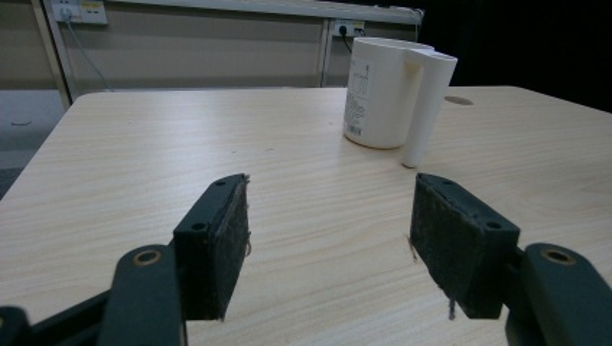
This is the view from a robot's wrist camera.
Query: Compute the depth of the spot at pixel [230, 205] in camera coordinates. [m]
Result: Around 0.083 m
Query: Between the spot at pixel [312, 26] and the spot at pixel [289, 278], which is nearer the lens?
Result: The spot at pixel [289, 278]
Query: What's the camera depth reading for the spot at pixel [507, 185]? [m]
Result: Around 0.280 m
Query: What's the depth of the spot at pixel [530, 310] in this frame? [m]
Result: Around 0.061 m
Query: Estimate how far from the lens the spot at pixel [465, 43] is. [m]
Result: Around 1.280 m
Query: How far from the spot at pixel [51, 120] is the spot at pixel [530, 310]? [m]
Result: Around 1.585 m
